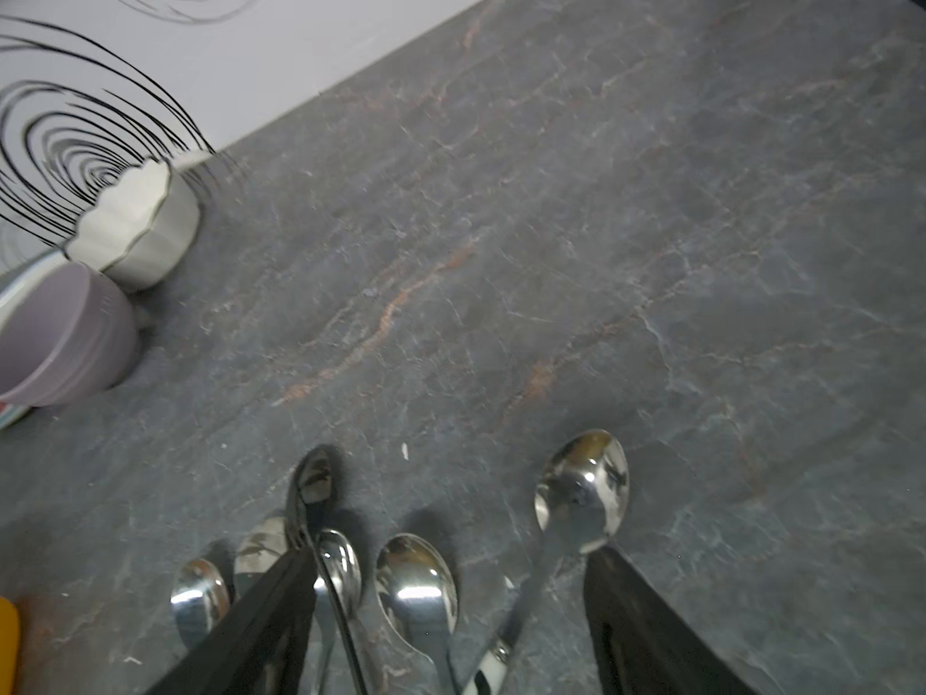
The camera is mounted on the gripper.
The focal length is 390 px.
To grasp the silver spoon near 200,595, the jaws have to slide left.
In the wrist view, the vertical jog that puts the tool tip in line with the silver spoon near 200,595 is 13.4 centimetres down.
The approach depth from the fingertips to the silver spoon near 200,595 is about 7.8 centimetres.
